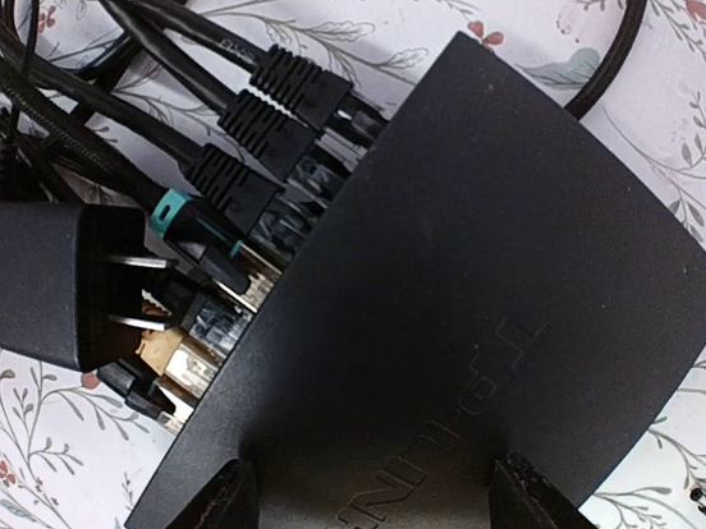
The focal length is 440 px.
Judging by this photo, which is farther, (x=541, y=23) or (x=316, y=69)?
(x=541, y=23)

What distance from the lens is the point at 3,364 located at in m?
0.14

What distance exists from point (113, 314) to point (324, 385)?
0.159 feet

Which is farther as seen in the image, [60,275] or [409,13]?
[409,13]

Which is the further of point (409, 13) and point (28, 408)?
point (28, 408)

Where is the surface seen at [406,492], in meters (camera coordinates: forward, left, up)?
(0.095, -0.012, -0.055)

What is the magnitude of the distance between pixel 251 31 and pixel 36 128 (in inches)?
3.57

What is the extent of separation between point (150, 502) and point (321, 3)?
0.15m

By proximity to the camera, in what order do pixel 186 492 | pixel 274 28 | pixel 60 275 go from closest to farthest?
pixel 60 275, pixel 186 492, pixel 274 28

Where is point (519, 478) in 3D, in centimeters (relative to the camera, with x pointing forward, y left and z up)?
(7.9, -3.4, -4.5)

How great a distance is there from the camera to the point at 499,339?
8.9 centimetres

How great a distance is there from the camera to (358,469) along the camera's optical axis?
95mm

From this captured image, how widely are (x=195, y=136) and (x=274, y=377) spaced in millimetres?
78

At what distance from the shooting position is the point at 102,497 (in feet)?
0.46

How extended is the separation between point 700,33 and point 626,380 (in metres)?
0.12

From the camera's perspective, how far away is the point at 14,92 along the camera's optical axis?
86 mm

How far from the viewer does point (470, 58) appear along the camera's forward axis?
0.08 meters

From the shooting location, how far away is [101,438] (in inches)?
5.41

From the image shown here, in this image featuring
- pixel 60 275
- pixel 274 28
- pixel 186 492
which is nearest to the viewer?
pixel 60 275

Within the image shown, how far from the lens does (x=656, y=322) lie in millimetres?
88

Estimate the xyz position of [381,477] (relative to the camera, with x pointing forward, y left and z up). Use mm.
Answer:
(95, -6, -50)

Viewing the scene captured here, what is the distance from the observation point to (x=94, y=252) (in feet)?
0.25

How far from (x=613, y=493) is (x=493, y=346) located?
9.1cm
